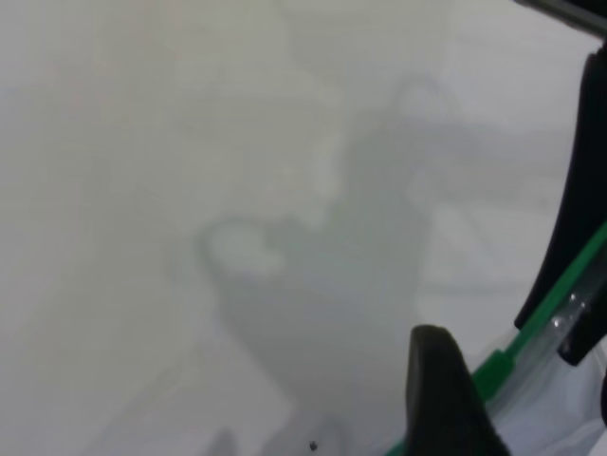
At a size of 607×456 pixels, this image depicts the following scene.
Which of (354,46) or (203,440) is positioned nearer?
(203,440)

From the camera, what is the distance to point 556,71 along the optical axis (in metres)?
0.441

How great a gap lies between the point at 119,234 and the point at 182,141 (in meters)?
0.066

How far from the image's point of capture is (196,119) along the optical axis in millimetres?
347

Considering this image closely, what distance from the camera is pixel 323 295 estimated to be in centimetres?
33.3

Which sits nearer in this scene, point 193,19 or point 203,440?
point 203,440

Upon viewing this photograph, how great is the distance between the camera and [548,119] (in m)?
0.416

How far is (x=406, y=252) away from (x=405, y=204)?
1.23 inches

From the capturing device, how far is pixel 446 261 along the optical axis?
0.345m

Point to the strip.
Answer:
[560, 286]

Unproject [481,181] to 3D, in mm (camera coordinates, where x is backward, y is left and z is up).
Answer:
(-376, -110, 34)

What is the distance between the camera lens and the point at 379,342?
0.333 m

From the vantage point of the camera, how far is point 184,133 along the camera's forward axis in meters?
0.343

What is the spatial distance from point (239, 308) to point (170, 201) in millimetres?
72

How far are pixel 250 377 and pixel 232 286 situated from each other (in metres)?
0.052

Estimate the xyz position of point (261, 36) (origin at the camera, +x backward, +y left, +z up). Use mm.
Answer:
(-383, 32, 130)

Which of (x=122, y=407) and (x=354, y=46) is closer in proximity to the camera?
(x=122, y=407)

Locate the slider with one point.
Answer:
(493, 366)

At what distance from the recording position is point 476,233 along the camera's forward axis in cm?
36.0
